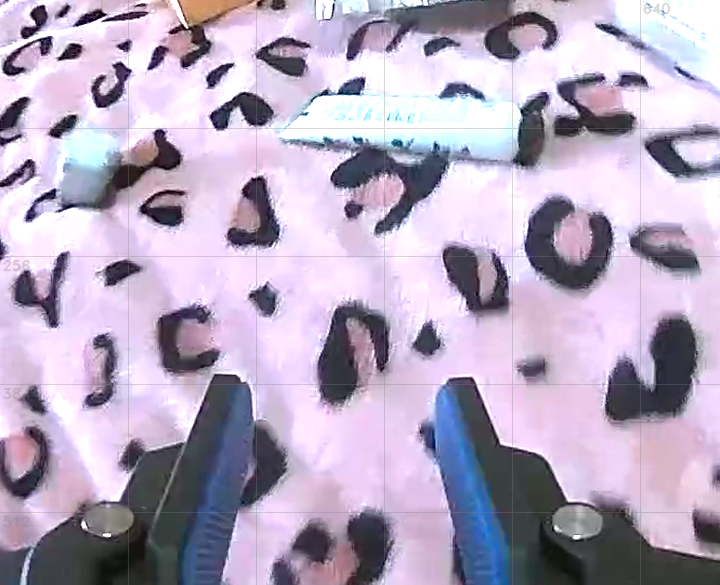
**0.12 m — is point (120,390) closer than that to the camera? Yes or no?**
no

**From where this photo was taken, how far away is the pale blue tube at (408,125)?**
about 0.268 m

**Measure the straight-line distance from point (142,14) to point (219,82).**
about 0.103 m

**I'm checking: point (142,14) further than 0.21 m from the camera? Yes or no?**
yes

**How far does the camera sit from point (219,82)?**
about 0.322 m

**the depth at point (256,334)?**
about 0.252 m

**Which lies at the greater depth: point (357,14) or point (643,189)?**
point (357,14)

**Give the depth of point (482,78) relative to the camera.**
about 0.286 m

